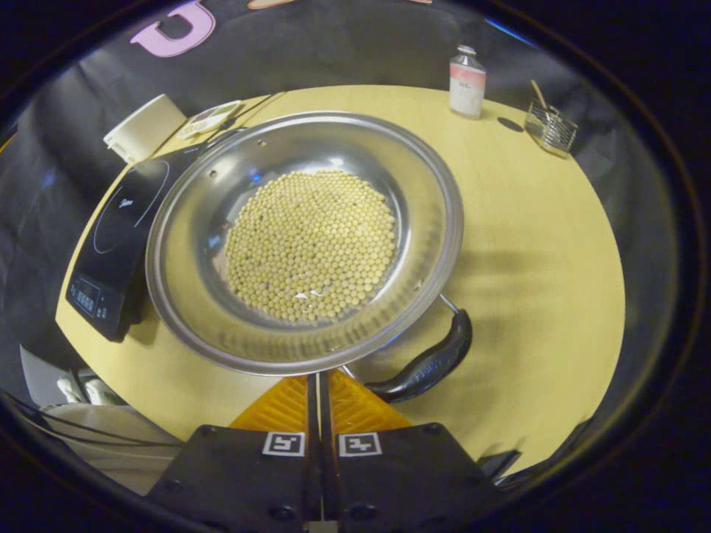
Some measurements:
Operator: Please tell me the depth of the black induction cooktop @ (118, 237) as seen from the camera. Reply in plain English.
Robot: About 202 mm.
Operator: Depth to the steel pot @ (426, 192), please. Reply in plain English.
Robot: It's roughly 189 mm from the lens.
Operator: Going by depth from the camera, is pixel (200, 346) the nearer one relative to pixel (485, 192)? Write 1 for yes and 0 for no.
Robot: 1
